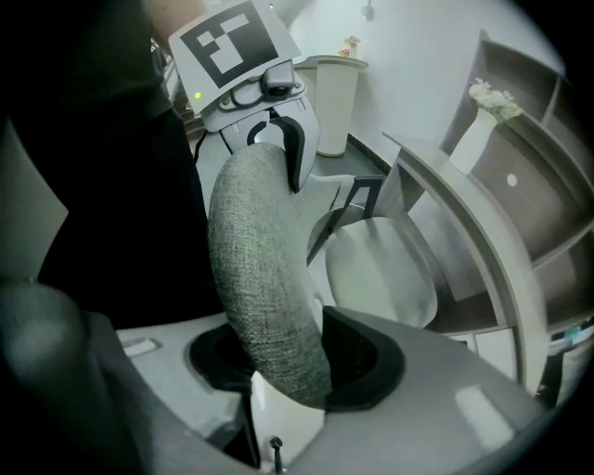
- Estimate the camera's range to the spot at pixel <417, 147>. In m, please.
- Estimated at 0.352 m.
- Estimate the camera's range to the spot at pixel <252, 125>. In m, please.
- Estimated at 0.112 m.
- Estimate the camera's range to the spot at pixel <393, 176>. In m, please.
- Estimated at 0.507 m.
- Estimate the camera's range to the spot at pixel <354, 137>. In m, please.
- Estimated at 1.244 m.
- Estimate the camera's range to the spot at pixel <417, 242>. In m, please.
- Estimated at 0.656 m.
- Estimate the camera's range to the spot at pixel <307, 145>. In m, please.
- Estimated at 0.145 m.
